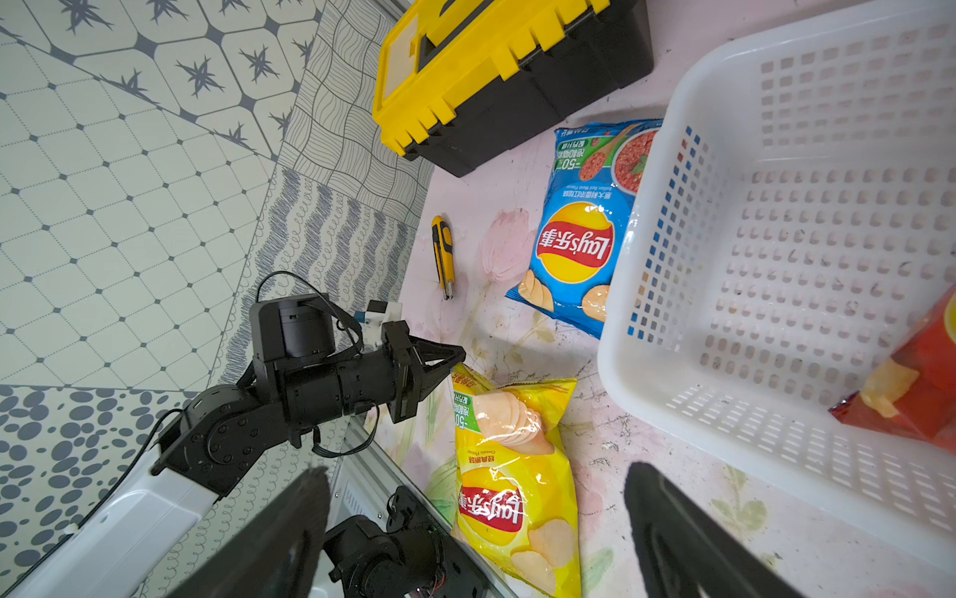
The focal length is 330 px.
[INFO] the blue chip bag near [602, 152] offset from gripper (L/R): Right: 0.127 m
[INFO] gripper advance to level with the white basket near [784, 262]: 0.196 m
[INFO] the toolbox near [486, 69] horizontal side vs hand: Right
